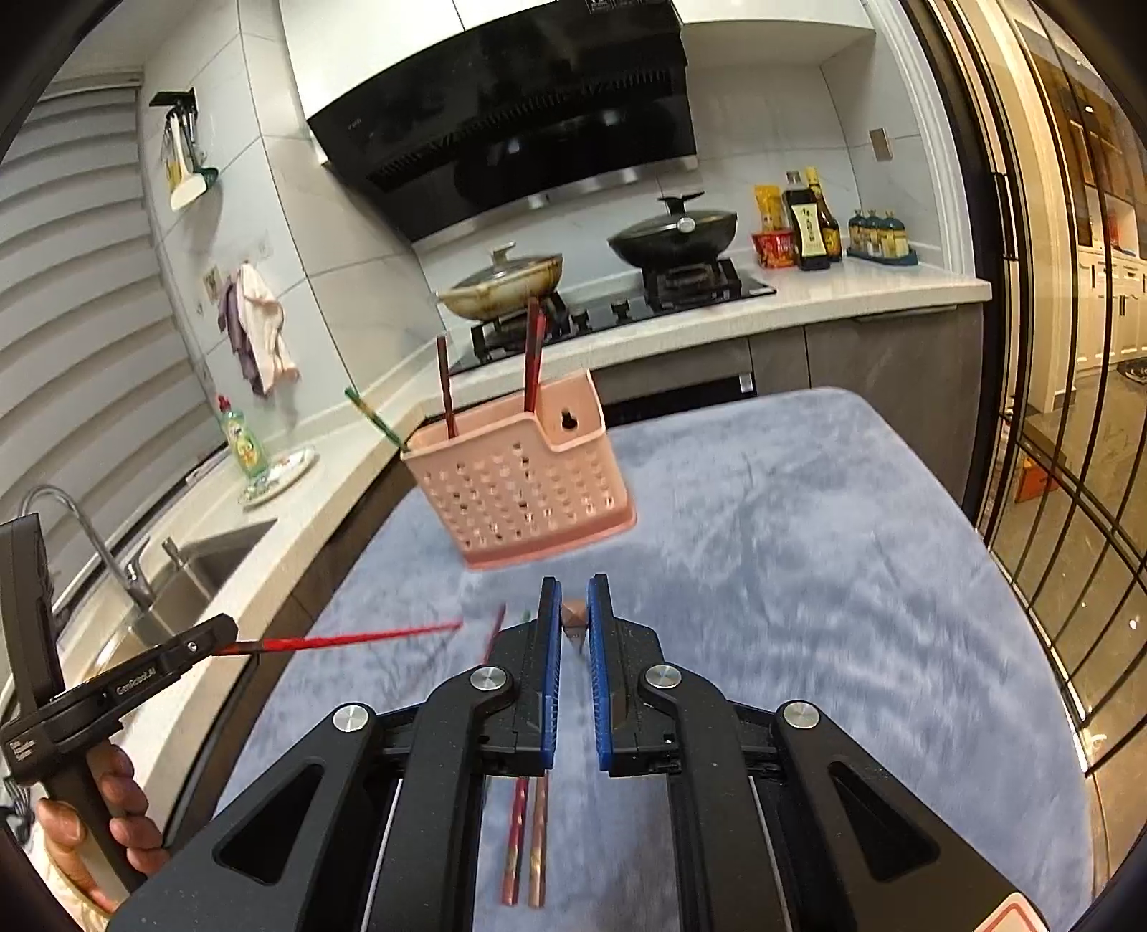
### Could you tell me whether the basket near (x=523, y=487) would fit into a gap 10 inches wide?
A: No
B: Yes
B

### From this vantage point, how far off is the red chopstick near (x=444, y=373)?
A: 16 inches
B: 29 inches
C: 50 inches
A

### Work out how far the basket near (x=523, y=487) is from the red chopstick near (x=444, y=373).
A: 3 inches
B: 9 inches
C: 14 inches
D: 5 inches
D

